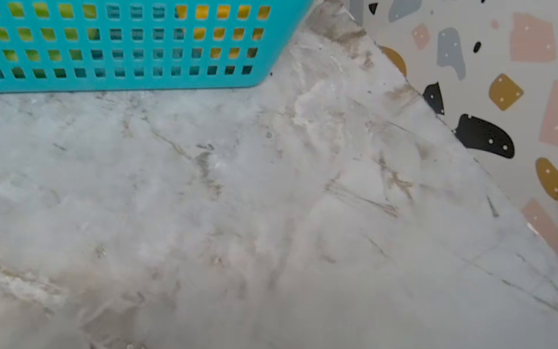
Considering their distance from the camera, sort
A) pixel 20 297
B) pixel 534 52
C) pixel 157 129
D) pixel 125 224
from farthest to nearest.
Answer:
pixel 534 52, pixel 157 129, pixel 125 224, pixel 20 297

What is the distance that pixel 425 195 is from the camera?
0.24 metres

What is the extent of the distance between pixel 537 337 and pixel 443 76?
0.20 meters

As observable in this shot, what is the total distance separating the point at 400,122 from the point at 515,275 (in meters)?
0.10

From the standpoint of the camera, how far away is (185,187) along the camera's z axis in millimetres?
197

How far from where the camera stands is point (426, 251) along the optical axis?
0.21 meters

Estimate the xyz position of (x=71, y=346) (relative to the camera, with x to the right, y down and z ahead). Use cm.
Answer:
(-8.0, 6.2, 14.1)

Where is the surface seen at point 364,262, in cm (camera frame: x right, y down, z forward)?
(3.9, 4.0, 19.8)

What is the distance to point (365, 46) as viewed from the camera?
320 mm

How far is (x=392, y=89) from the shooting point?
0.29 metres

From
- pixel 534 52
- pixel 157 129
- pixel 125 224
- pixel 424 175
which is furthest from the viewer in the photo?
pixel 534 52

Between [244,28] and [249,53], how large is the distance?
23 mm

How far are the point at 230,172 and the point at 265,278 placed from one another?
0.06 meters

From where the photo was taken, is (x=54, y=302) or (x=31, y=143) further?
(x=31, y=143)

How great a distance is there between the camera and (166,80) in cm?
22.2

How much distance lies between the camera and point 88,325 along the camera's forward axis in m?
0.15

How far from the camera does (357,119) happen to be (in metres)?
0.26

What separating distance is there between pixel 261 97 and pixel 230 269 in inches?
4.54

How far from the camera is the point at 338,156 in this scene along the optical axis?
9.35 inches

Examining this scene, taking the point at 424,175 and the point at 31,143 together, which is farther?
the point at 424,175

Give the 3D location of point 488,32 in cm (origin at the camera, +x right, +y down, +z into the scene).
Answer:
(14.7, -9.5, 30.9)

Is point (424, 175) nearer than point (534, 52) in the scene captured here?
Yes

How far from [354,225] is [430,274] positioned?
0.132ft
